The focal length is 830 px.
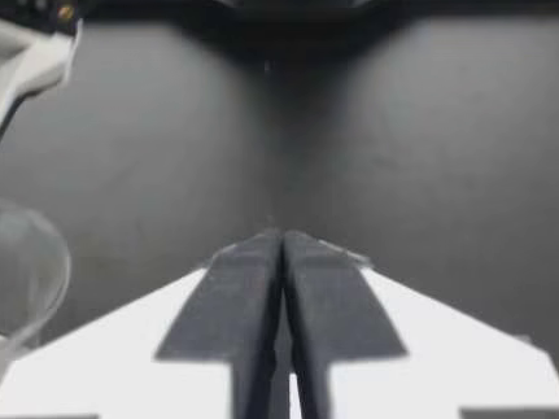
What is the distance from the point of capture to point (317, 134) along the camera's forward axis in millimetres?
519

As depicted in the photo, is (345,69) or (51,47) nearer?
(51,47)

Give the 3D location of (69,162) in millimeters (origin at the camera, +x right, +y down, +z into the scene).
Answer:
(-127, -28, 503)

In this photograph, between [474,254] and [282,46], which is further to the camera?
[282,46]

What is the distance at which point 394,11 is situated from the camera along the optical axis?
2.015ft

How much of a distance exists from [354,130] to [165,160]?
0.12m

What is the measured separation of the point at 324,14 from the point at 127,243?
230mm

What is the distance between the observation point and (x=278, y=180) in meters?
0.49

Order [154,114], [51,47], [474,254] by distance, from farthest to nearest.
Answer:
[154,114]
[474,254]
[51,47]

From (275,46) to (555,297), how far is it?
270 millimetres

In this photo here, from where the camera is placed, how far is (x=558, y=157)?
500mm

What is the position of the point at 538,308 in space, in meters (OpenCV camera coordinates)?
(0.132, 0.050, 0.421)

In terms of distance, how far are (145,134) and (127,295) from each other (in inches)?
5.05

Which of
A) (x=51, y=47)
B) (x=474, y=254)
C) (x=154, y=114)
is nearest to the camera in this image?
(x=51, y=47)

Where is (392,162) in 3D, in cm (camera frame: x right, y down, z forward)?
(6.8, -2.8, 50.0)

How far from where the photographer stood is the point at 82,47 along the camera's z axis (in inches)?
23.12

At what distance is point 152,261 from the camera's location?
0.45 m

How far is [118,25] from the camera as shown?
60.6 cm

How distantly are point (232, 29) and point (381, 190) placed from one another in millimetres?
193

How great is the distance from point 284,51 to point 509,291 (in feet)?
0.81

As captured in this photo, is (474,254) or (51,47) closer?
(51,47)

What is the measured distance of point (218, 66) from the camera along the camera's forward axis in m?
0.57

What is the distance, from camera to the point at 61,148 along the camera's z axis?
51.3 centimetres
